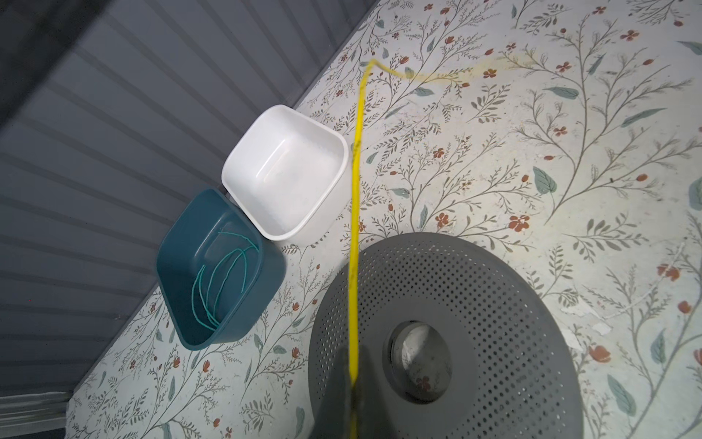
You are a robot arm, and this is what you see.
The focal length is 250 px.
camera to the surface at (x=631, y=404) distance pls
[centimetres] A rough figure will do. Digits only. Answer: 18
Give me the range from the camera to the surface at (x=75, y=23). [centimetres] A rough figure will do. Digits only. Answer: 32
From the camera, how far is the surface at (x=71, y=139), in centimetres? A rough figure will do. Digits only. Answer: 37
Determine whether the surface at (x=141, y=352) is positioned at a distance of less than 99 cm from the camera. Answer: yes
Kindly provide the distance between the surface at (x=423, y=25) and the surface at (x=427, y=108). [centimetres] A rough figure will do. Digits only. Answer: 19
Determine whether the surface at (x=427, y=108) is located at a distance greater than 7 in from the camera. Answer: yes
